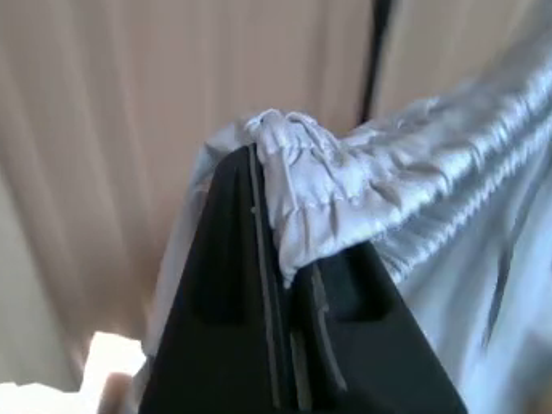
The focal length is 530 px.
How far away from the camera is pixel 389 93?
106.1cm

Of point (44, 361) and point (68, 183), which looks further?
point (44, 361)

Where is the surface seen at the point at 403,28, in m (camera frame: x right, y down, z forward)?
(0.228, -0.328, 0.964)

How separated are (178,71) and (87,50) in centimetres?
15.2

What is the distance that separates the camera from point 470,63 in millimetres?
1153

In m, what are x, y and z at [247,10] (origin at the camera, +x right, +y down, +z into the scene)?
(-0.045, -0.300, 0.782)

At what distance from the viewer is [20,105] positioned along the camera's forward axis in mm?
689

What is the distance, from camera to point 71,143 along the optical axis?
29.01 inches

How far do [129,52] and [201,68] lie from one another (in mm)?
107

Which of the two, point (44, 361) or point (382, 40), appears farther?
point (44, 361)

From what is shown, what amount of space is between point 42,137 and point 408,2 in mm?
661

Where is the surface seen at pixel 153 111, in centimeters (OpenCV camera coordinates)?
(-19.3, -14.9, 79.4)

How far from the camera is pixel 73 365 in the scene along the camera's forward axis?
3.174ft

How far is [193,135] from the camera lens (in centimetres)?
84.3

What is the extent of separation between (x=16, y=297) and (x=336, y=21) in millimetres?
687

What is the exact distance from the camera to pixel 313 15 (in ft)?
2.753

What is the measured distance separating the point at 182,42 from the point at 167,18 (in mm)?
41

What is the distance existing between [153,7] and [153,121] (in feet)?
0.602

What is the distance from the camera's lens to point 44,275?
811mm

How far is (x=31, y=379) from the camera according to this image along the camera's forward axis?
972 mm

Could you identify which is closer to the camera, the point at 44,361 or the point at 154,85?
the point at 154,85
